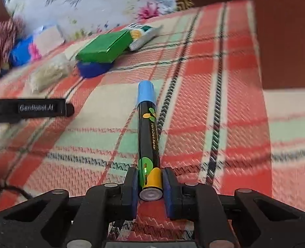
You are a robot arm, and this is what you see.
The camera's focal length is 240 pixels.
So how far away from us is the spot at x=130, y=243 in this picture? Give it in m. I'd say 0.058 m.
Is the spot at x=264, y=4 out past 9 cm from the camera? Yes.
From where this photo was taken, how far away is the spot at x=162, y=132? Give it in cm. 20.6 cm or so.
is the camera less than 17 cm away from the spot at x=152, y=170 Yes.
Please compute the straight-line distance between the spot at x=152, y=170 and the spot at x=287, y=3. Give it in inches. About 5.8 in, straight-line.
